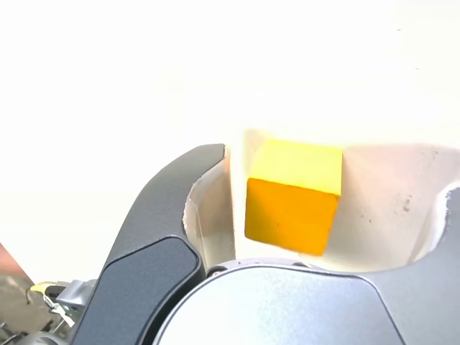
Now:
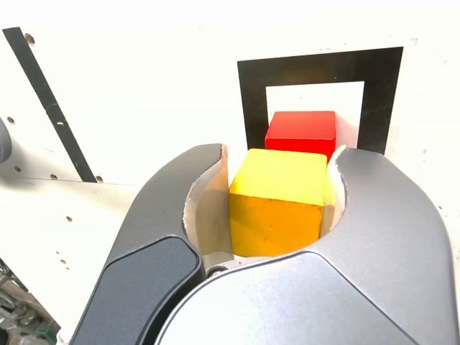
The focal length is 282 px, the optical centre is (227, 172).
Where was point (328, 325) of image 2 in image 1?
out of view
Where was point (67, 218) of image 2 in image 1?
out of view
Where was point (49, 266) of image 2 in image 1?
out of view
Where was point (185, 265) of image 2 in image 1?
on the gripper
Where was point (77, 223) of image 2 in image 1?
out of view
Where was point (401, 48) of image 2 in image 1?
out of view
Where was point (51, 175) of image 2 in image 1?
out of view
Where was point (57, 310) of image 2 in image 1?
out of view
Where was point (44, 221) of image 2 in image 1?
out of view
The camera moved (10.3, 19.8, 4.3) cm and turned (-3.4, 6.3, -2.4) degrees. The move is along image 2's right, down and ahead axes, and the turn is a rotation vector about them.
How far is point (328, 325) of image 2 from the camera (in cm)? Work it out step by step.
Match in image 1: out of view, so can't triangulate
Depth ≈ 5.0 cm
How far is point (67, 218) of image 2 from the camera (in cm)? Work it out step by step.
Match in image 1: out of view, so can't triangulate
Depth ≈ 35.3 cm
